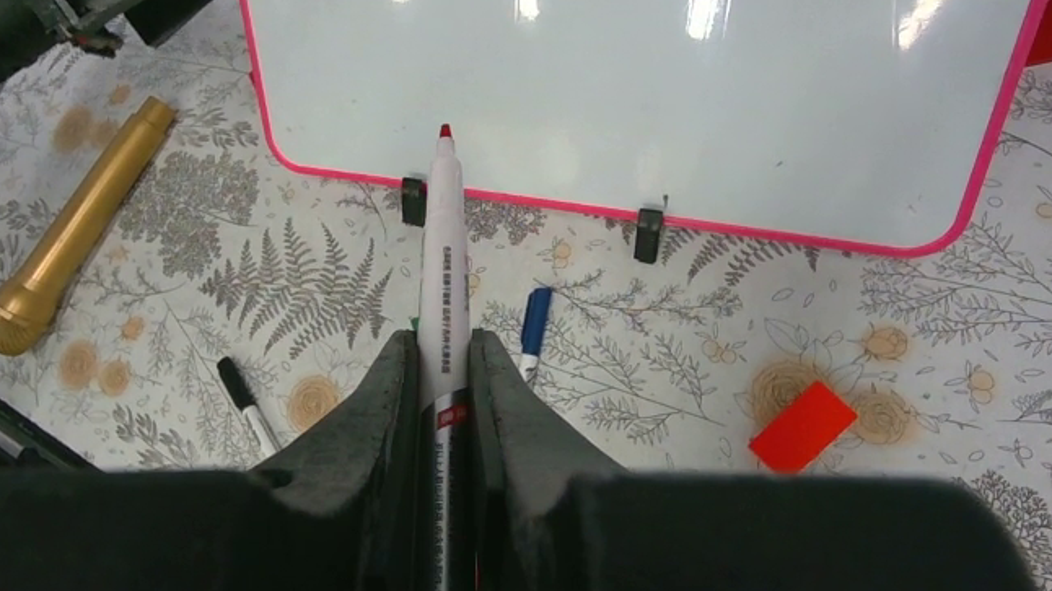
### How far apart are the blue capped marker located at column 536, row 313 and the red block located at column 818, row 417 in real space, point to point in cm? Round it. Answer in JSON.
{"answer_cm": 16}

